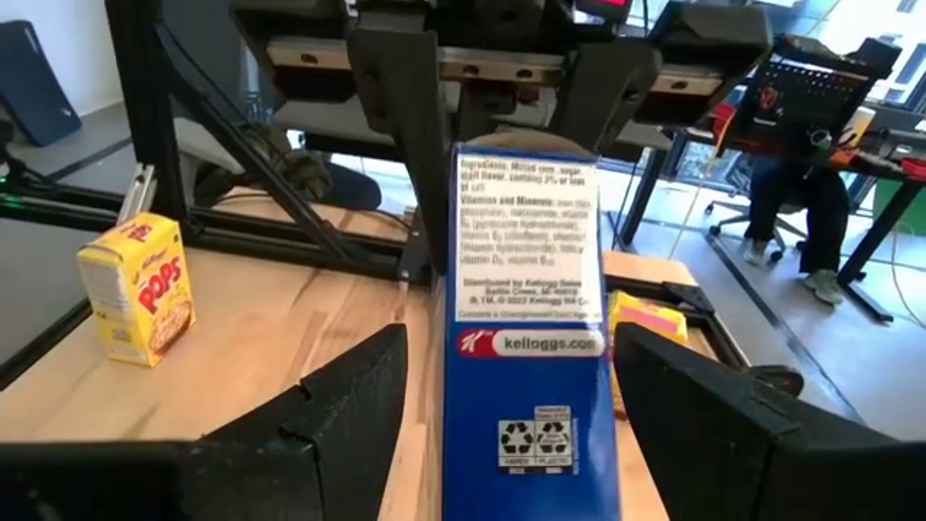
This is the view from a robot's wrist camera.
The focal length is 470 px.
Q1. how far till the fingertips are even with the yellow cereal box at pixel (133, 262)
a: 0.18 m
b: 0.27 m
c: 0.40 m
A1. b

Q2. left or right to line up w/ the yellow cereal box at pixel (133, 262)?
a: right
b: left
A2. b

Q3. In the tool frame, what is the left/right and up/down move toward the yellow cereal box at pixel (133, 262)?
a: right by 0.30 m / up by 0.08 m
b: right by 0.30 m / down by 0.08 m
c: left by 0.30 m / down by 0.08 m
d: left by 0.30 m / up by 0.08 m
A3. c

